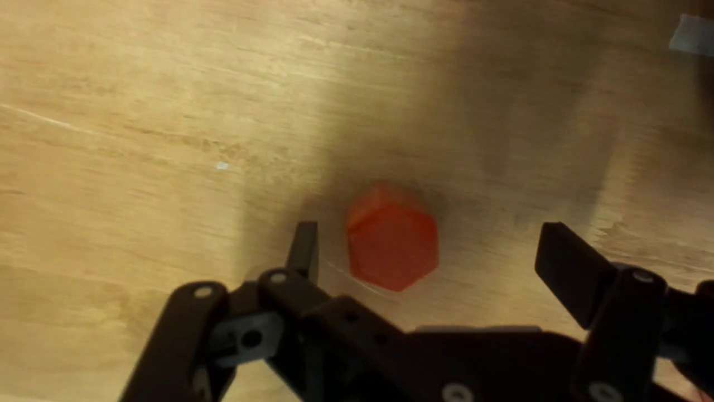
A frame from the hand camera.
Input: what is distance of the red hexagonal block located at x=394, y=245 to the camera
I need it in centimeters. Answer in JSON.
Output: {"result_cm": 15.4}
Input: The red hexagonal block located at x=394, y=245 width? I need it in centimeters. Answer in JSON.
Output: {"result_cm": 3.5}
